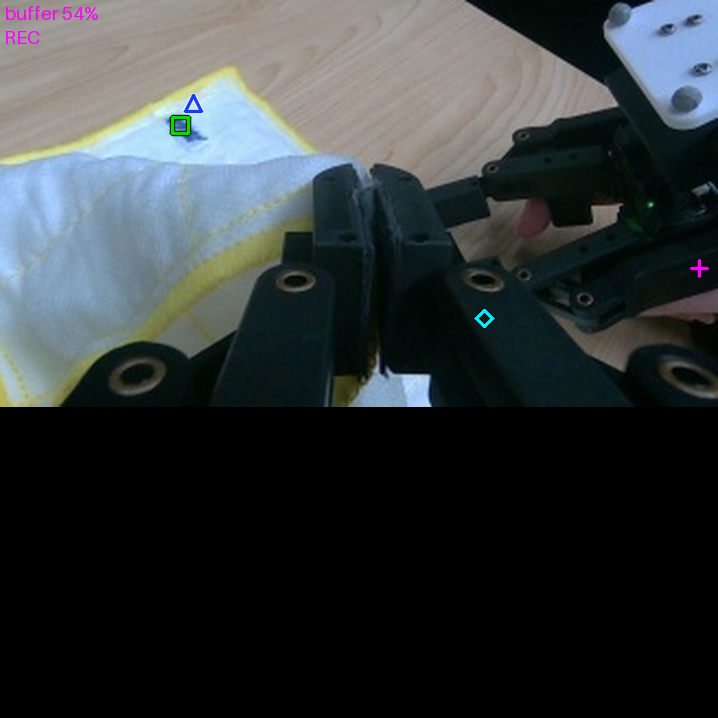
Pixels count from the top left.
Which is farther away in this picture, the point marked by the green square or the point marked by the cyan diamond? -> The point marked by the green square.
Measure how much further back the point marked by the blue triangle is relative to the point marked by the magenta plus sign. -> ~8.5 centimetres.
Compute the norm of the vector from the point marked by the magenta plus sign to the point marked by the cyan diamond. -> ~14.3 centimetres.
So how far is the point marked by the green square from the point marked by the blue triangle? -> ~1.9 centimetres.
